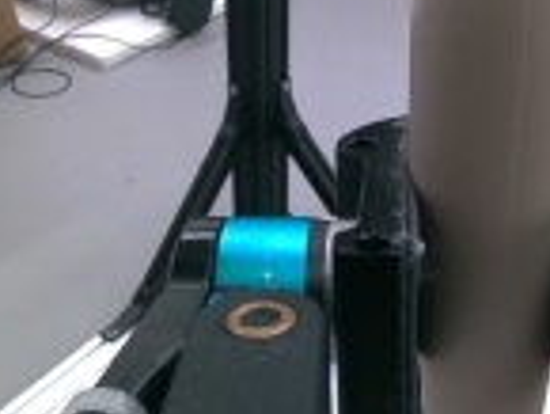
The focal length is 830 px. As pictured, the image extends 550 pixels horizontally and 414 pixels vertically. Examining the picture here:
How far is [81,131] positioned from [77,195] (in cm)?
25.5

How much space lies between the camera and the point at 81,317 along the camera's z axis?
1.546m

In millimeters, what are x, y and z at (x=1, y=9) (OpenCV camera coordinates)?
(-676, -501, 2163)

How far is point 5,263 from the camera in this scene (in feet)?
5.434

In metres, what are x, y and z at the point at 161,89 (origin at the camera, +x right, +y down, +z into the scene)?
(-0.283, -0.305, 2.166)

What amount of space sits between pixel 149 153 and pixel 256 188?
0.508 metres

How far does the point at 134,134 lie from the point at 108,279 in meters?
0.486

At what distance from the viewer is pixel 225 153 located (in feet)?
4.779

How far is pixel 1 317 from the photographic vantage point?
1546 millimetres

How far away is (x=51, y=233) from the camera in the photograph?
5.649 ft

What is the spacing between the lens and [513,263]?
0.091m

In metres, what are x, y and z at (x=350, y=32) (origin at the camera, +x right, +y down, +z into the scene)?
(0.237, -0.538, 2.502)

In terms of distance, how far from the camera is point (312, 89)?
2215mm

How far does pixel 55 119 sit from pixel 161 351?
2054 millimetres

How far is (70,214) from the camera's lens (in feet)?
5.809

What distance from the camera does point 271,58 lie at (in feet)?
4.463
